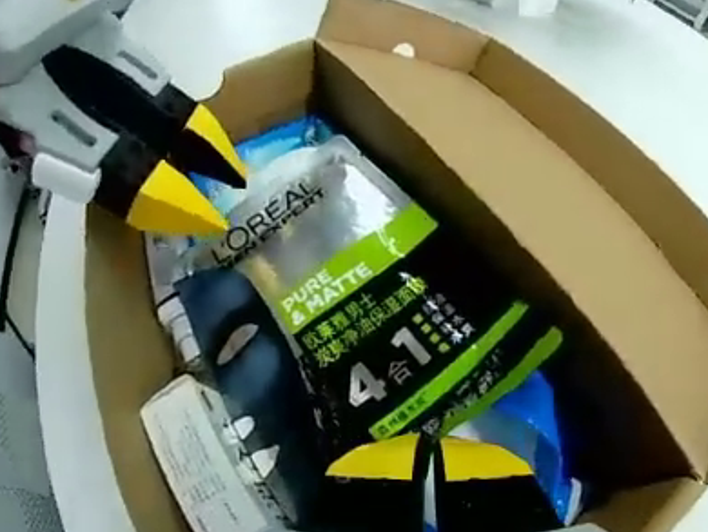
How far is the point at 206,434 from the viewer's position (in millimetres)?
119

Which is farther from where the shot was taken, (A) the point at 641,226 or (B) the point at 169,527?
(A) the point at 641,226

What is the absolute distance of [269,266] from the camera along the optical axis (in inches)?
6.75

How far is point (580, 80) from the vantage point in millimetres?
322

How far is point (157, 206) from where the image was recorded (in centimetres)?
14.2

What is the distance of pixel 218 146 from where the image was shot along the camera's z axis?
0.593 ft

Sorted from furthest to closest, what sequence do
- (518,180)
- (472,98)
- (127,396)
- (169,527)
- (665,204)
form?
(472,98)
(665,204)
(518,180)
(127,396)
(169,527)

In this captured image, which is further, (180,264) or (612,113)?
(612,113)

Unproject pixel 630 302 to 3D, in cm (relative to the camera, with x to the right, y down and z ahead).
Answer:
(10.5, 1.4, 11.8)

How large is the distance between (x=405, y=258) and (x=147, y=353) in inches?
5.00

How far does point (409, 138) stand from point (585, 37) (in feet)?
1.492

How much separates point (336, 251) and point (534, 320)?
0.085 m

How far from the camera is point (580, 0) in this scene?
1.610 feet

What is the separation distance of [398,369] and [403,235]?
58 mm

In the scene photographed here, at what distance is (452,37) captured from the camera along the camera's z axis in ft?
0.841

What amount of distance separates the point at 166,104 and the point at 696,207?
301 millimetres

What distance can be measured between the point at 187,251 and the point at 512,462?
0.191 m

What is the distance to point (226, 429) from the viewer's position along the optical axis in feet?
0.422

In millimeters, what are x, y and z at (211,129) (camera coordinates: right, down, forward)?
(-75, -68, 178)

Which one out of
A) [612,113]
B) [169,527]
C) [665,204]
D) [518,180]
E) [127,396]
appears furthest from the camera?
[612,113]

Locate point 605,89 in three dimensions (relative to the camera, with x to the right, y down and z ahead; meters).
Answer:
(0.259, -0.194, 0.313)

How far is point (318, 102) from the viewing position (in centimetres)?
24.0

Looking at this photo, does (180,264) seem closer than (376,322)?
No
